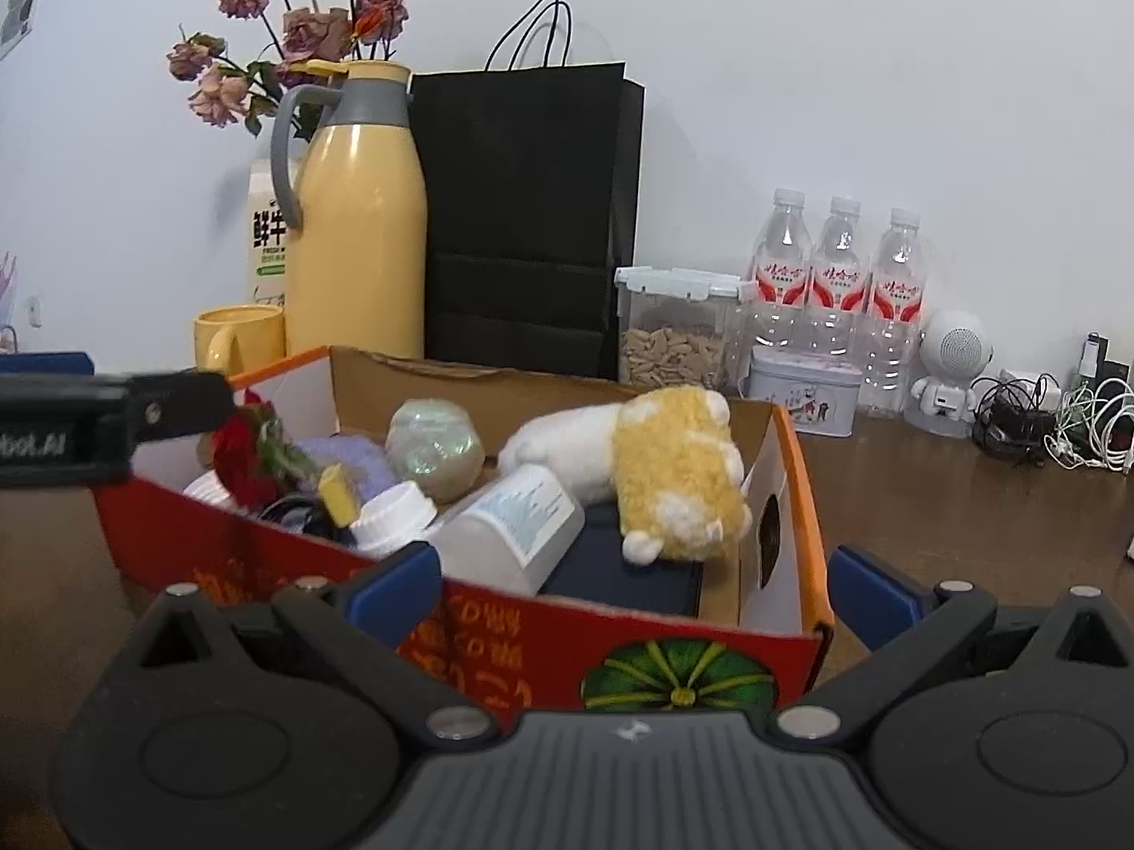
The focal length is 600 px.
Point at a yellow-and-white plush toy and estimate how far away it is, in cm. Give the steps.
Pixel: (676, 463)
Edges: (615, 482), (743, 467)
Size in pixels = √((743 − 615)² + (482 − 467)²) = 129 px
Actual size ≈ 5.5 cm
Depth = focal length × actual size / size in pixels = 600 × 5.5 / 129 = 25.6 cm
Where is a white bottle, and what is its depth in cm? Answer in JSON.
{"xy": [886, 332], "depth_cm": 57.0}
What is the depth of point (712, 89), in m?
0.58
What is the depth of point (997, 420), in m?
0.56
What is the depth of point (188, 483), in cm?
26.2
